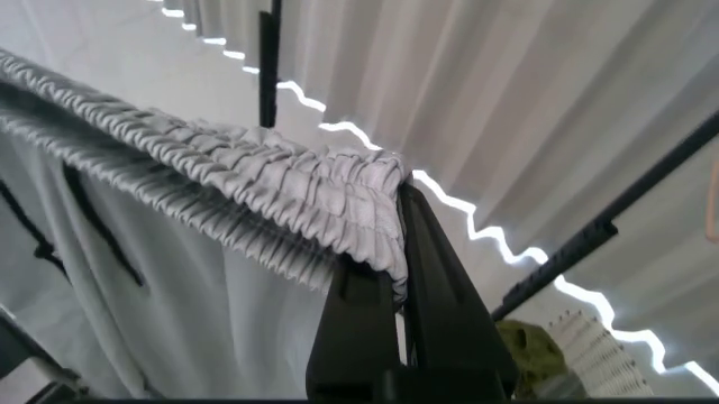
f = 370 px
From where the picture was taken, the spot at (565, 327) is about 79.0 cm away.
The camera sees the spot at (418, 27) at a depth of 123.9 cm.
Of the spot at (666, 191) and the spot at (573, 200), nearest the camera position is the spot at (666, 191).
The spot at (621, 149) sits 102.7 cm from the camera.
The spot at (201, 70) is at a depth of 176.6 cm.
